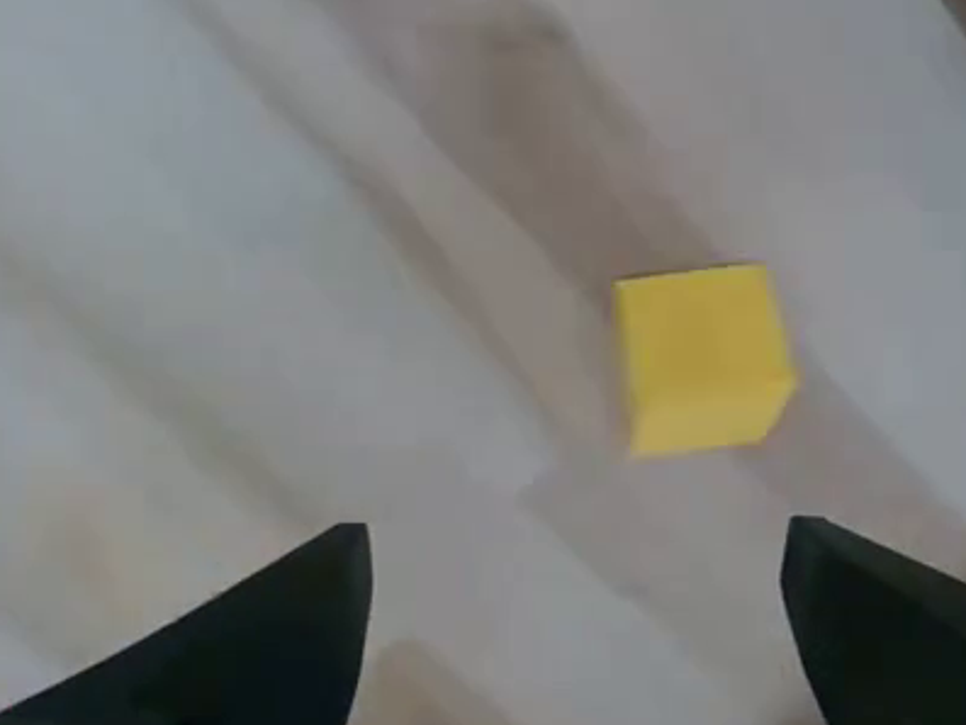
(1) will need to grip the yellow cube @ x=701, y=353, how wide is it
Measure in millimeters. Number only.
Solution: 35
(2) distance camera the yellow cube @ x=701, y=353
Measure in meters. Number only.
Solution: 0.167
